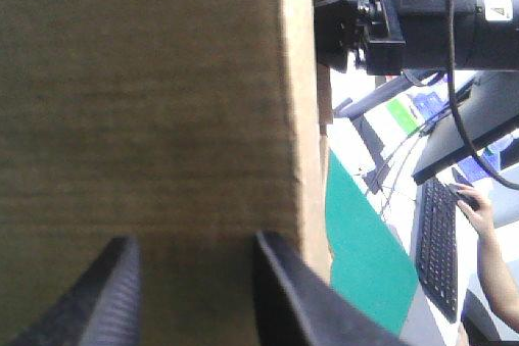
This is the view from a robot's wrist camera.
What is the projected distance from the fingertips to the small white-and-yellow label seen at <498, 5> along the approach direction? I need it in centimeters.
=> Roughly 25.1 cm.
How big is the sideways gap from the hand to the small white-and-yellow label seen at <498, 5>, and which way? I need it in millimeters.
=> Right: 208 mm.
